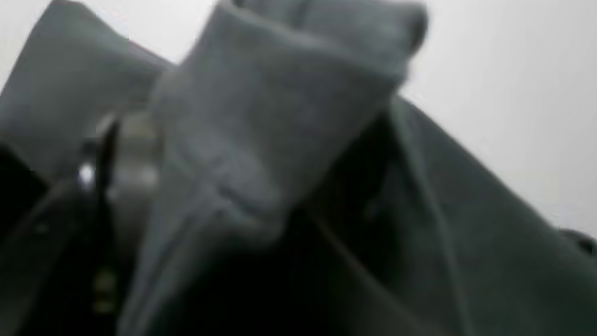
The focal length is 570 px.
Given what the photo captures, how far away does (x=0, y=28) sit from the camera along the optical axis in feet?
0.761

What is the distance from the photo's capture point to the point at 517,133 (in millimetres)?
222

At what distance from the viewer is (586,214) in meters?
0.220

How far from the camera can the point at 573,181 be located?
22.1 centimetres

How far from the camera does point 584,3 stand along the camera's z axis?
0.739ft

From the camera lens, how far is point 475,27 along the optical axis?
0.741 ft

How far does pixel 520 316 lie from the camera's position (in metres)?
0.179

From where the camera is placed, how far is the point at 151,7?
0.232 meters
